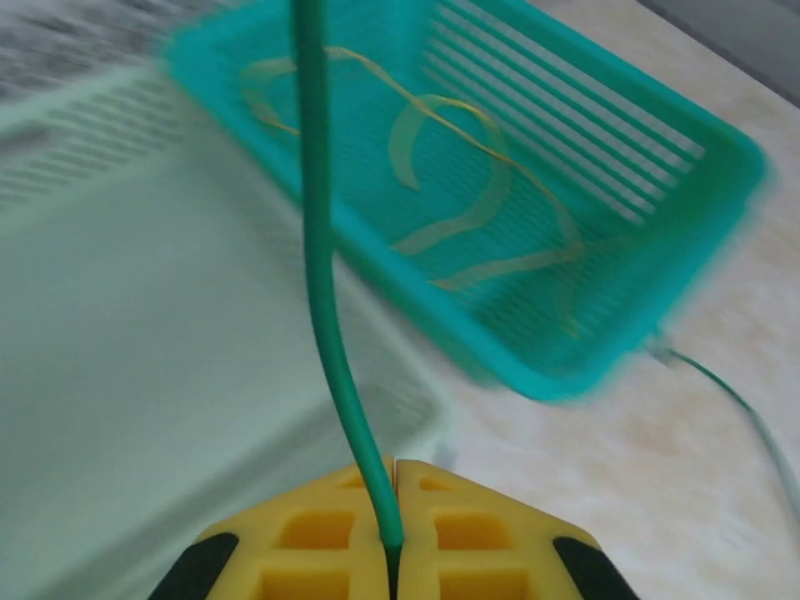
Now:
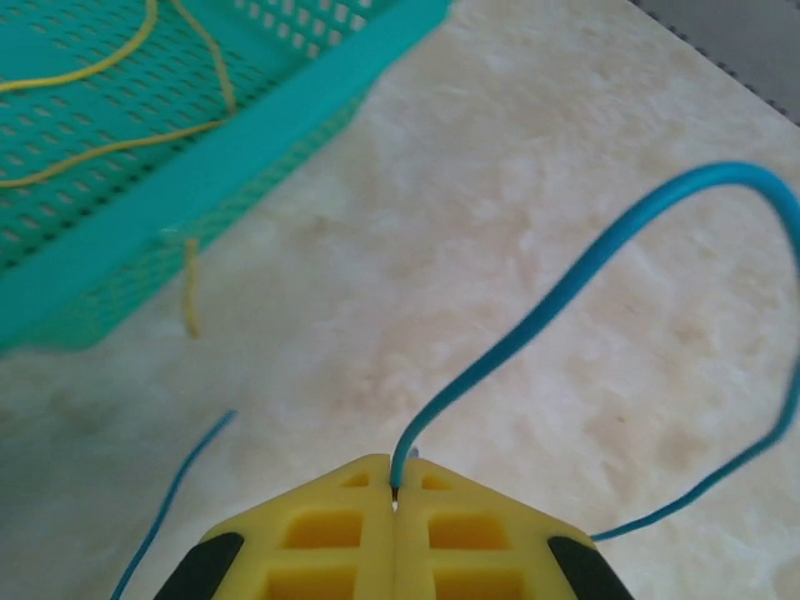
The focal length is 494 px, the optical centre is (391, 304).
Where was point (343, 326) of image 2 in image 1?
[640, 394]
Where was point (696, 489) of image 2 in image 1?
out of view
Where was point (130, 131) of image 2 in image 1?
[502, 253]
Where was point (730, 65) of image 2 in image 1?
out of view
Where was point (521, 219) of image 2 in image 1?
[762, 330]
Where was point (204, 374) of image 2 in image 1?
[559, 412]
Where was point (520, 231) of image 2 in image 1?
[761, 340]
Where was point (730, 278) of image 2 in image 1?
out of view
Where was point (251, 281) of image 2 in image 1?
hidden
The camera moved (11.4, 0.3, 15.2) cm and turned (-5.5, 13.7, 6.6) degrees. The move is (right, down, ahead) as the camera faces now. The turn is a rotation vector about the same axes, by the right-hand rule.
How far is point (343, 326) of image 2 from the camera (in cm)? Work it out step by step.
Same point in image 1: (640, 394)
Lens distortion: small
Corrected for the turn = (640, 394) rotated by (5.5, -13.7, -6.6) degrees = (509, 320)
Disparity in x = 509 - 343 = 166 px
Pixels from centre = 509 - 391 = 118 px
Depth = (focal length × move right - pixels from centre × move ahead) / disparity = (494 × 11.4 - 118 × 15.2) / 166 = (5631.6 - 1793.6) / 166 = 3838 / 166 = 23.1 cm
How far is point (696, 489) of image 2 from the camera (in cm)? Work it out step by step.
Same point in image 1: out of view, so can't triangulate
Depth ≈ 23.4 cm
